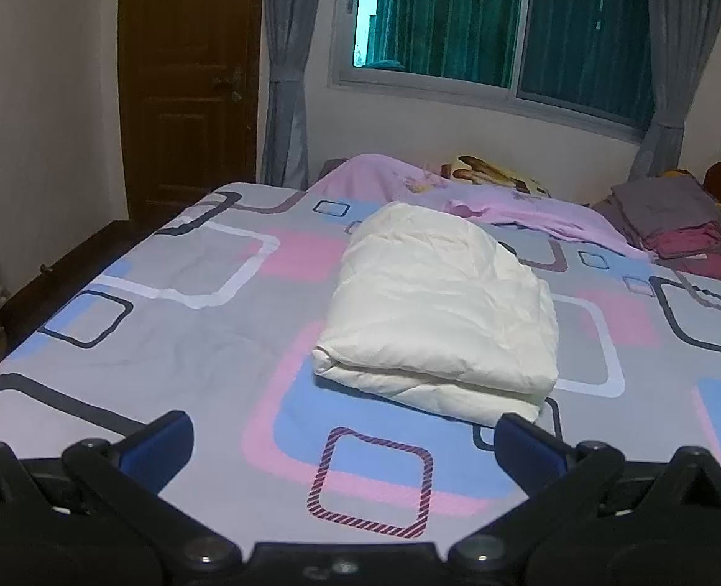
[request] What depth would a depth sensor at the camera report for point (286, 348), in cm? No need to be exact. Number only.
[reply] 55
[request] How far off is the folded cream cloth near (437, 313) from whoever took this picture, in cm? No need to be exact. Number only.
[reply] 50
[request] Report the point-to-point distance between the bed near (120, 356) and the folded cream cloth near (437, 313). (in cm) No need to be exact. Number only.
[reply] 37
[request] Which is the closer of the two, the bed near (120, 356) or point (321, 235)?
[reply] bed near (120, 356)
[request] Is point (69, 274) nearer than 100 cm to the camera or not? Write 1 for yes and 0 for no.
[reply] 0
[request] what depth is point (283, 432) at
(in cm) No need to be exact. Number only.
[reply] 44
